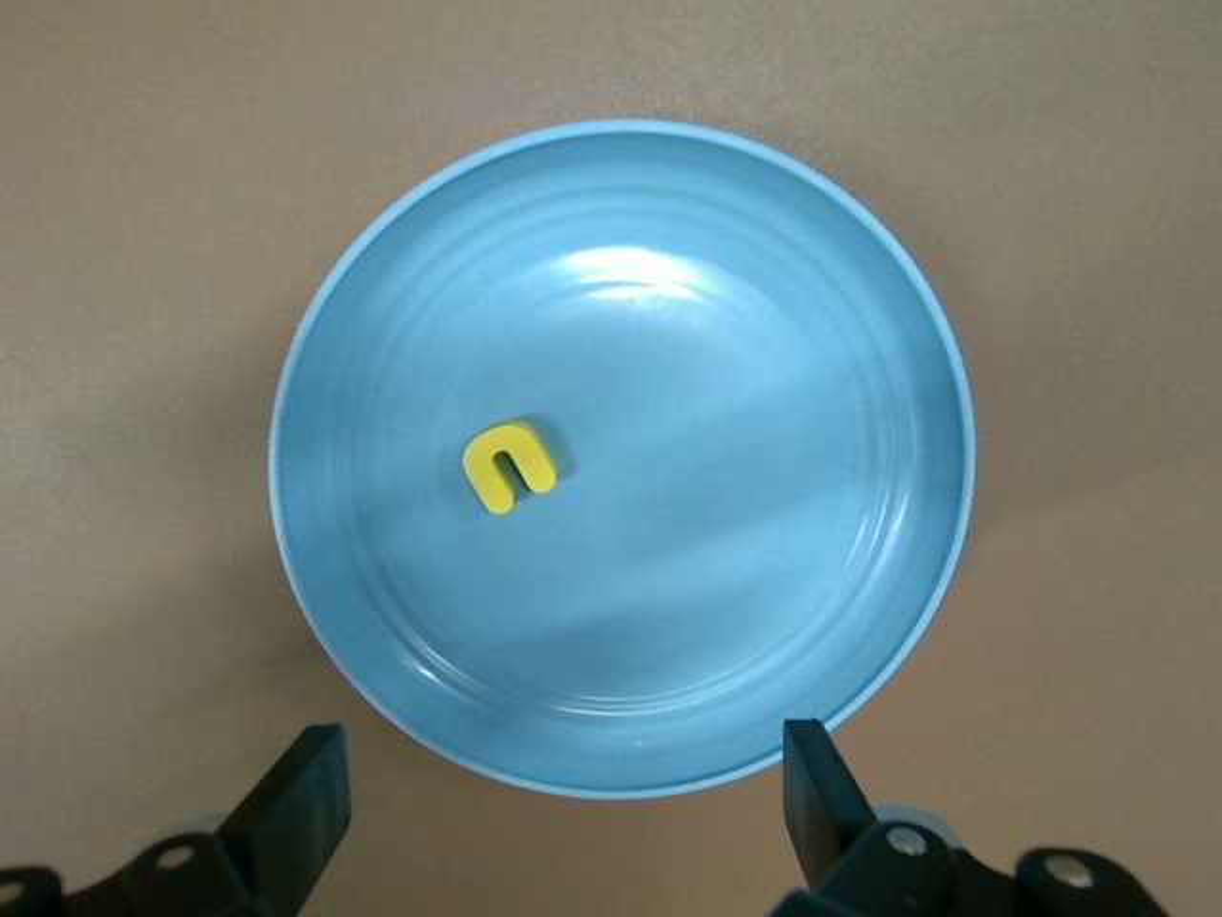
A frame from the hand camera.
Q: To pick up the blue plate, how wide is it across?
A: 19.4 centimetres
